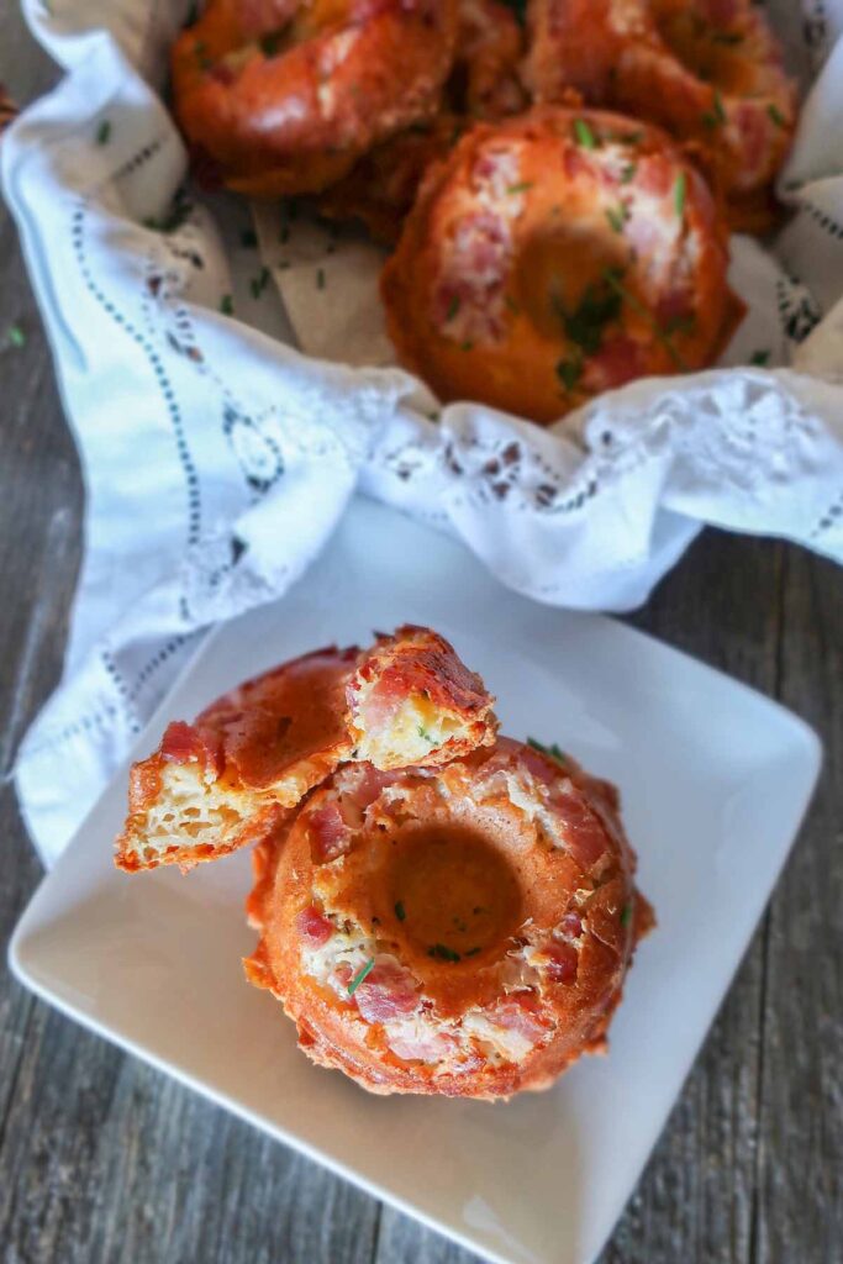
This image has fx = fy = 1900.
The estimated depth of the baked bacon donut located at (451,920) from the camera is 16.2 in.
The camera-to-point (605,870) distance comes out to 15.8 in.
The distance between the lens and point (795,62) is 20.5 in.
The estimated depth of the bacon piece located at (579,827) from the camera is 15.7 in.
